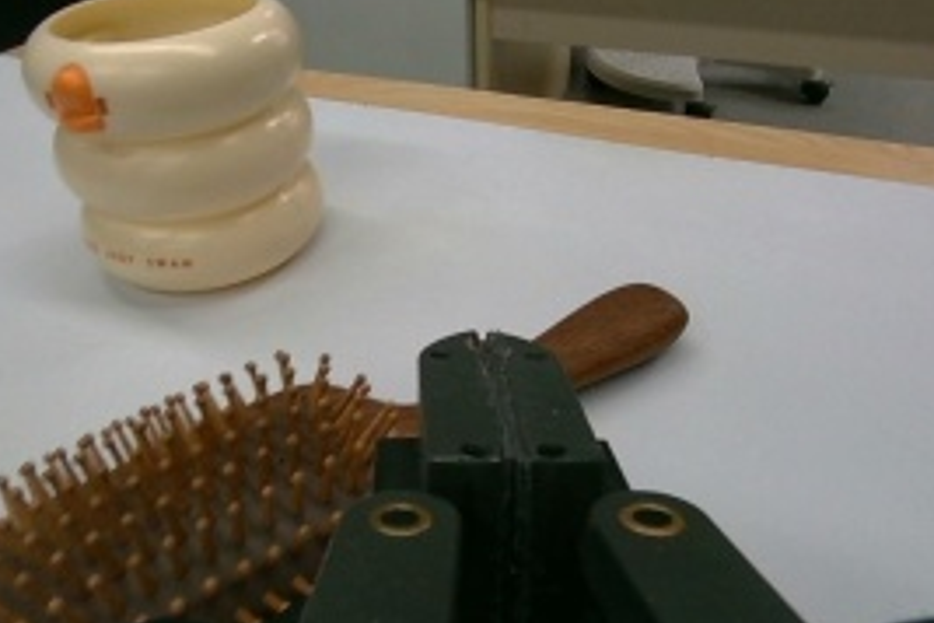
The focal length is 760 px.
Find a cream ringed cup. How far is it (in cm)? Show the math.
Location: (176, 152)
Opposite edges: (56, 156), (309, 120)
Size in pixels = sqrt((309 - 56)^2 + (156 - 120)^2) = 256 px
Actual size ≈ 9.5 cm
Distance = focal length * actual size / size in pixels = 760 * 9.5 / 256 = 28.2 cm
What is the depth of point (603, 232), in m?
0.330
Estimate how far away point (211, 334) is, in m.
0.288
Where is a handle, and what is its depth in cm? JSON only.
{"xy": [613, 323], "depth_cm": 25.1}
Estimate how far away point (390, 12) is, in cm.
152.5
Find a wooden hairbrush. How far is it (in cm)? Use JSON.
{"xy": [187, 561], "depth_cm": 12.3}
